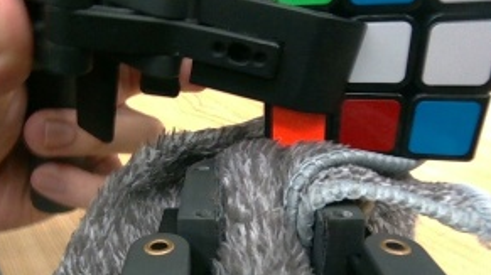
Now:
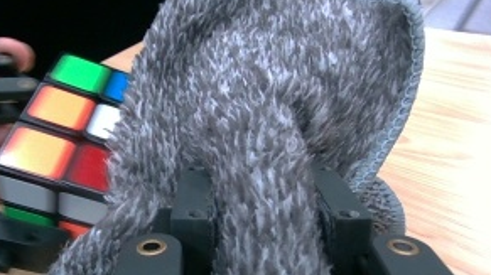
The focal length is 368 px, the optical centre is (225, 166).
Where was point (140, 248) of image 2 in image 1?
on the gripper
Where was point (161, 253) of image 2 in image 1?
on the gripper
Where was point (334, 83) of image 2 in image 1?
out of view
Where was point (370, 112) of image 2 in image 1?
out of view
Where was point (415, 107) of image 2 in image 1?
out of view
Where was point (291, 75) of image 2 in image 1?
out of view
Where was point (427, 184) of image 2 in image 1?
out of view
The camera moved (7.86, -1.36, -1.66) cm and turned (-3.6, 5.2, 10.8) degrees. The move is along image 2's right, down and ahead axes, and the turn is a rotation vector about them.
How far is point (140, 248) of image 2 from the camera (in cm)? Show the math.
Same point in image 1: it moves with the camera, so can't triangulate
Depth ≈ 6.9 cm
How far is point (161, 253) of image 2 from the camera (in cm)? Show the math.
Same point in image 1: it moves with the camera, so can't triangulate
Depth ≈ 6.7 cm
